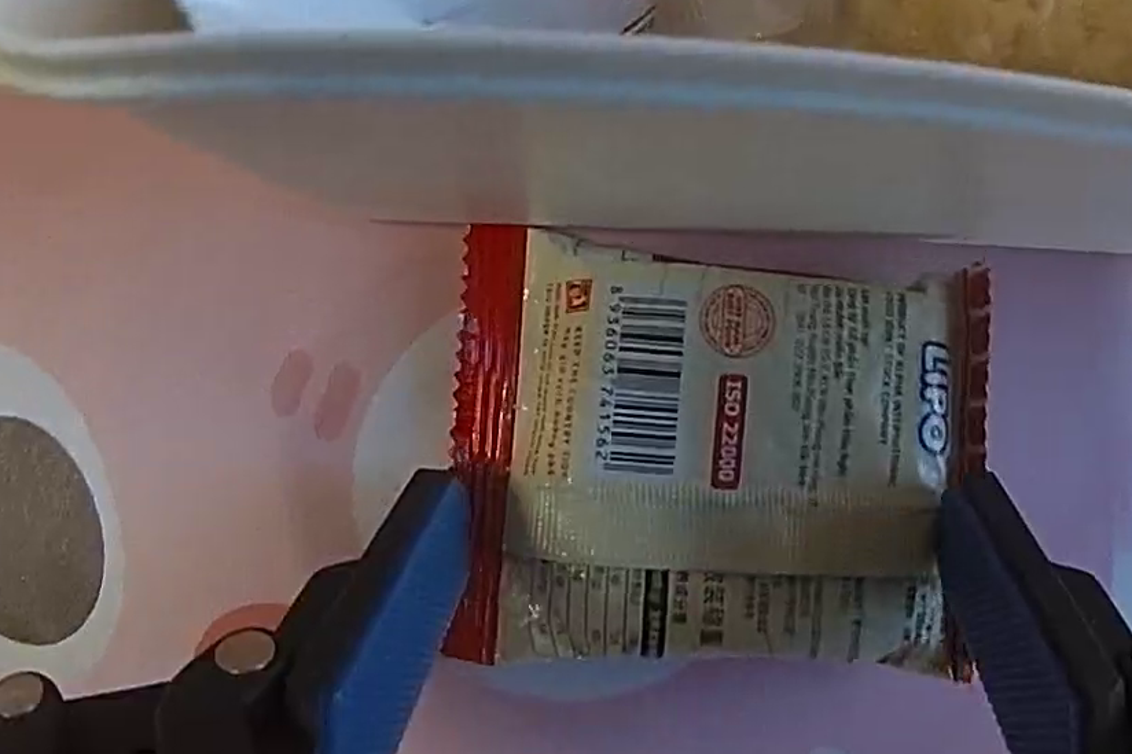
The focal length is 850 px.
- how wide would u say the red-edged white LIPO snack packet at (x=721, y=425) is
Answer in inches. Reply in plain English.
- The red-edged white LIPO snack packet at (x=721, y=425) is approximately 3.0 inches in width.
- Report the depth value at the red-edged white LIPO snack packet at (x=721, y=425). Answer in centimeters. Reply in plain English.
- From the lens, the red-edged white LIPO snack packet at (x=721, y=425) is about 11.8 centimeters away.
